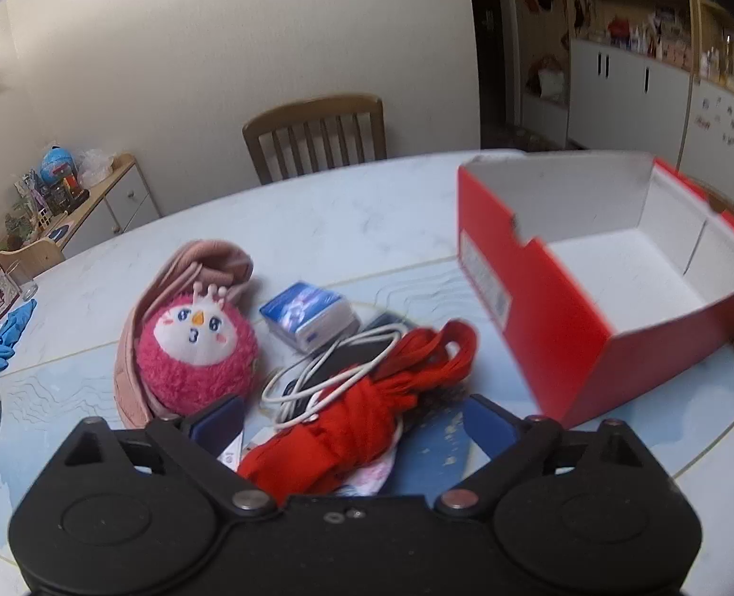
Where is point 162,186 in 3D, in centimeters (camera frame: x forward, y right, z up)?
(109.6, -74.4, 41.7)

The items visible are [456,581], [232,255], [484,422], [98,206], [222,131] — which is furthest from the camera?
[222,131]

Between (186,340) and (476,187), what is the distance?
0.788ft

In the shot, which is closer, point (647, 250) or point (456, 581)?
point (456, 581)

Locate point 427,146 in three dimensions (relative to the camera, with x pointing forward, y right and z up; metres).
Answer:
(1.245, 0.228, 0.576)

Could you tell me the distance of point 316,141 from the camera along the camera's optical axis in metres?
1.100

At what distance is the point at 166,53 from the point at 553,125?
2.569m

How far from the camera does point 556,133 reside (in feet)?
7.304

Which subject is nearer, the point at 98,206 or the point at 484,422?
the point at 484,422

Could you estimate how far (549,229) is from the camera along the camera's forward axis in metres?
0.346

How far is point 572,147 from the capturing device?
6.980 ft

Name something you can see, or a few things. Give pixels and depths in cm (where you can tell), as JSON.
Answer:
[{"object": "folded red umbrella", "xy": [350, 419], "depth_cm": 17.7}, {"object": "blue tissue pack", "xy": [306, 314], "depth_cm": 26.9}, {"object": "sideboard", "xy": [94, 195], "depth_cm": 77.8}, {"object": "white cable", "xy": [316, 370]}, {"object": "pink cloth", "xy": [207, 265], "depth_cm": 29.7}, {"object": "wooden chair", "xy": [316, 110], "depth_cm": 99.6}]

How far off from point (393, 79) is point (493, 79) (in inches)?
80.50

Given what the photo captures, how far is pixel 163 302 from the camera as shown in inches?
9.59

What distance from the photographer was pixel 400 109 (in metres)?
1.131

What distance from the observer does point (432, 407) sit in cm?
24.1

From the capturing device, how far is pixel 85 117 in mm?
820

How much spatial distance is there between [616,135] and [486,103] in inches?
50.40
